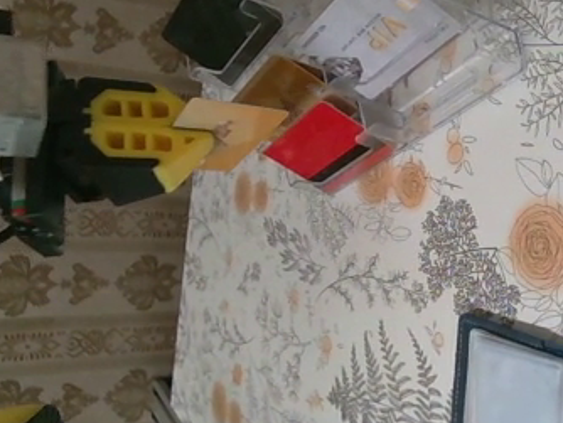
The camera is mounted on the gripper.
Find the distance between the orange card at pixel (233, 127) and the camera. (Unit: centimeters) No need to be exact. around 38 centimeters
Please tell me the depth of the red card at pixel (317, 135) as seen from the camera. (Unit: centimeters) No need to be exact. around 41 centimeters
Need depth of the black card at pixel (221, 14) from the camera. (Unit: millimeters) around 401 millimeters
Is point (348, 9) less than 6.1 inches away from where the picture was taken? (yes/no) no
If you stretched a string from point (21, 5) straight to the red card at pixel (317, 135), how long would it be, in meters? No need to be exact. around 0.44 meters
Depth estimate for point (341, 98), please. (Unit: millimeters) around 384 millimeters
